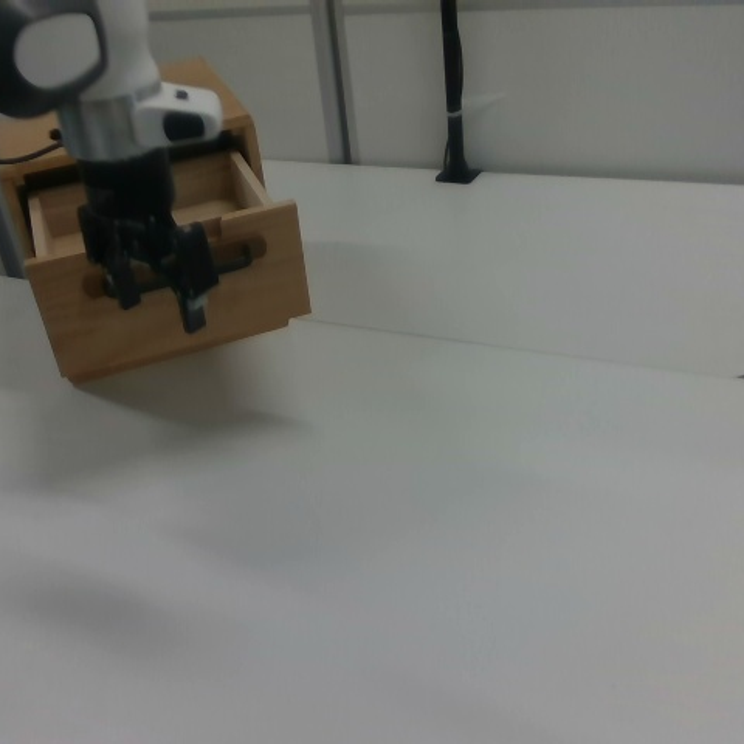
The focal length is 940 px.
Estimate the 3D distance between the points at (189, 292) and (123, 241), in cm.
8.2
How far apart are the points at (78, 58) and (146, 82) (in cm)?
8.7
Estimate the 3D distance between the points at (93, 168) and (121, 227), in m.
0.07
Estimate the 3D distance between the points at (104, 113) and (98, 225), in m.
0.15
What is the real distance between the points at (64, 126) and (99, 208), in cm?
7.2
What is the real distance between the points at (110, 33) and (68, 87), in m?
0.06
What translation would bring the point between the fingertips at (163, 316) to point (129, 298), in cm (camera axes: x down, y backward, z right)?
-1.9, -1.9, -3.6
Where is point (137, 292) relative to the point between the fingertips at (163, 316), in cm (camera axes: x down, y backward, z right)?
-2.5, -2.4, -2.9
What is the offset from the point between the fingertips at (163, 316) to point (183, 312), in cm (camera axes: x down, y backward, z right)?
-0.1, 4.7, 2.6
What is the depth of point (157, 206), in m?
0.79
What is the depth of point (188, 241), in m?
0.78
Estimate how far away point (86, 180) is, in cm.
77.7
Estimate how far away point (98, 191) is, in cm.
77.3
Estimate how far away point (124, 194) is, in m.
0.77
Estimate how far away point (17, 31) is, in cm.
62.3
